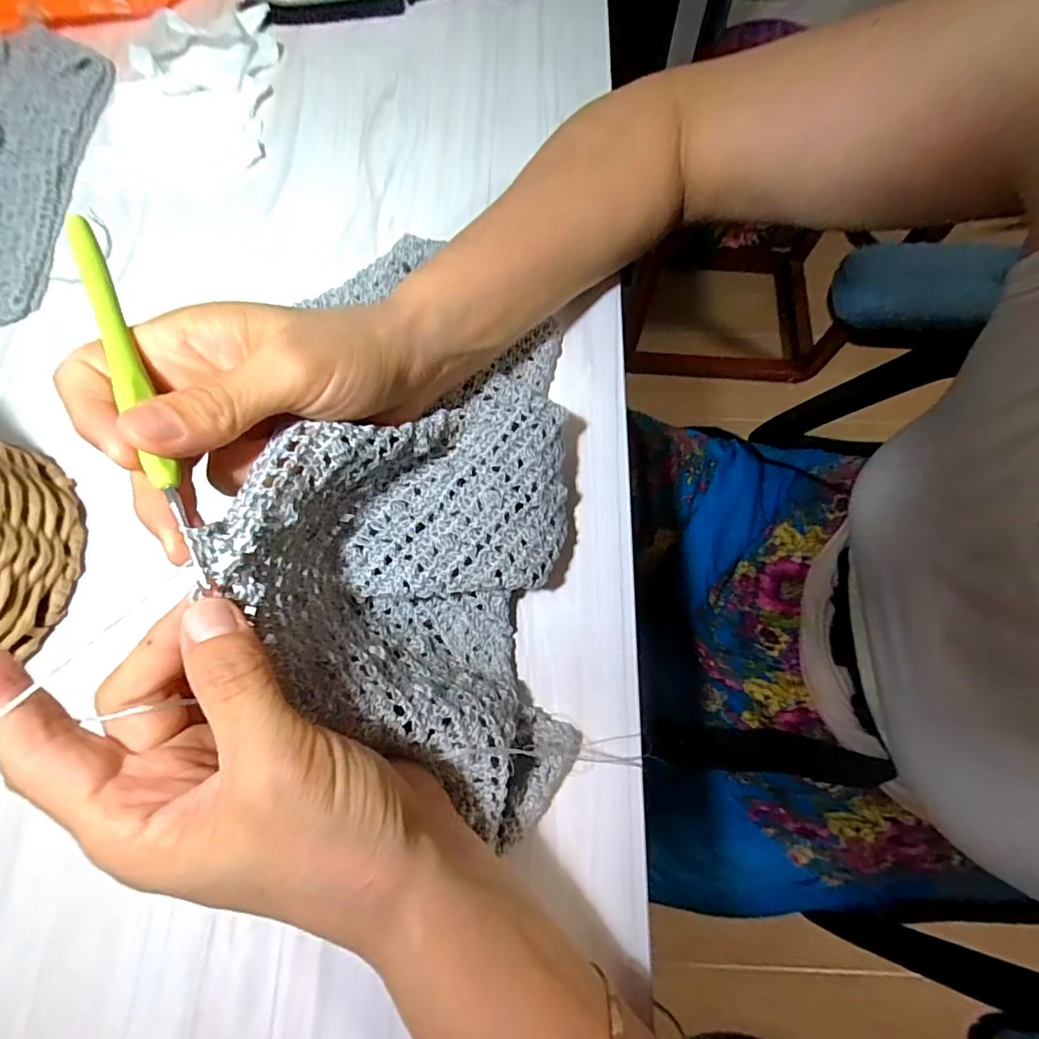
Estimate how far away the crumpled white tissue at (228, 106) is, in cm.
34.6
